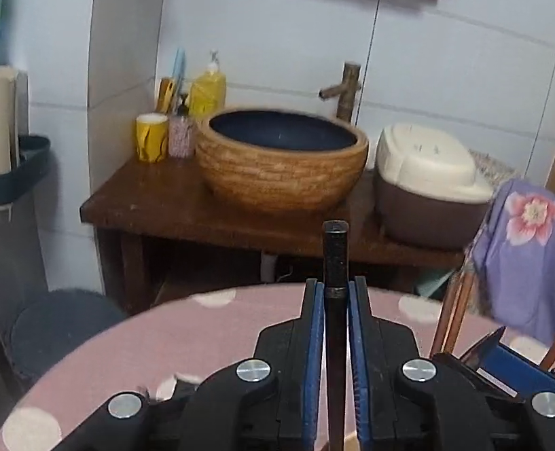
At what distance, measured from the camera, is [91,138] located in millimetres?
806

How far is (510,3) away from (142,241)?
116.1cm

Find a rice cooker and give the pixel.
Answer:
(431, 177)

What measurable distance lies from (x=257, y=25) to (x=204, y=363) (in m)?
0.89

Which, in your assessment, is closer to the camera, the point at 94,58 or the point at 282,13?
the point at 94,58

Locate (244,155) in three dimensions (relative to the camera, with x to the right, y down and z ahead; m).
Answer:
(-0.061, -0.127, 0.761)

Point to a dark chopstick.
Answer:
[335,272]

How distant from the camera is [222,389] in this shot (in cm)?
7.7

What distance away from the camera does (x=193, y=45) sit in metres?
1.06

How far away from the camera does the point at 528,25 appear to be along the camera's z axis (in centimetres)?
95.8

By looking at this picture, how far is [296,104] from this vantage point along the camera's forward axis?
1.13 meters

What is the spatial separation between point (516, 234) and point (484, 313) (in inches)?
7.10

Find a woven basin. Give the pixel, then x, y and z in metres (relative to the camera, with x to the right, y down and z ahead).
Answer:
[281, 157], at (0.007, -0.123, 0.751)

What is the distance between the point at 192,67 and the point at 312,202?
56.7 centimetres

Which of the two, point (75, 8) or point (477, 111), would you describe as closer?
point (75, 8)

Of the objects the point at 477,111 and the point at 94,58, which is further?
the point at 477,111

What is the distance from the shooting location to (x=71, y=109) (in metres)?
0.76

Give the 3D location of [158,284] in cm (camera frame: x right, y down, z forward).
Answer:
(-28.1, 14.0, 94.8)

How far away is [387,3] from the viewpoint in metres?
0.98

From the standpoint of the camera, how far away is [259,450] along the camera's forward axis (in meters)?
0.07
